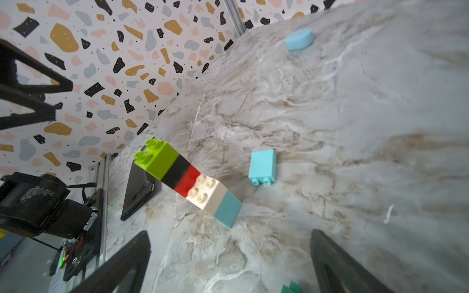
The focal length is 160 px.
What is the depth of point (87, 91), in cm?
53.0
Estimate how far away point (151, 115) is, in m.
0.650
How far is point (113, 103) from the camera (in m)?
0.577
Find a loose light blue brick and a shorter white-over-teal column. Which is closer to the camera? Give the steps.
Loose light blue brick: at (262, 166), depth ≈ 21.3 cm
Shorter white-over-teal column: at (210, 195), depth ≈ 17.1 cm
Compare the depths: 17.1 < 21.3
Answer: shorter white-over-teal column
